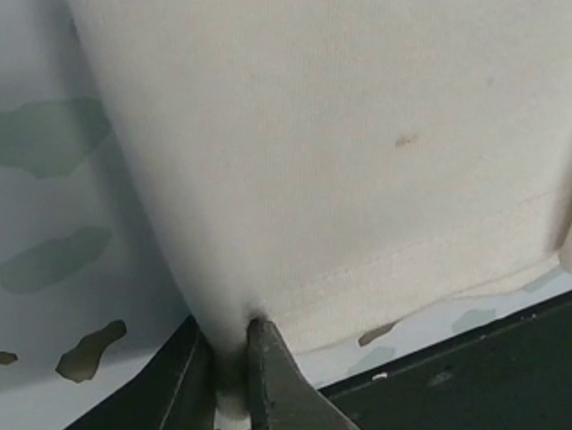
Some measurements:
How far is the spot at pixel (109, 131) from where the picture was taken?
10.7cm.

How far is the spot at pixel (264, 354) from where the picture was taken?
11.6cm.

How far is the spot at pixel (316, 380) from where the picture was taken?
18.2cm.

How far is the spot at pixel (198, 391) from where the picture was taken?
11.8cm.

